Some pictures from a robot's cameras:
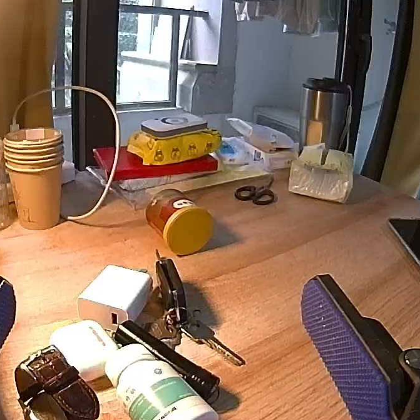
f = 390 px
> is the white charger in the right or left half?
left
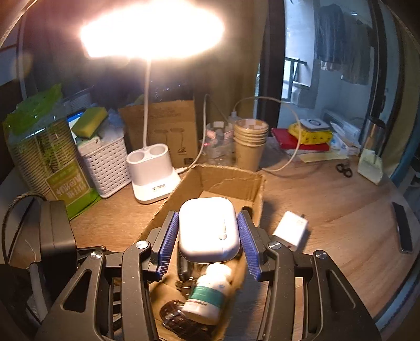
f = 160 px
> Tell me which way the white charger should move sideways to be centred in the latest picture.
left
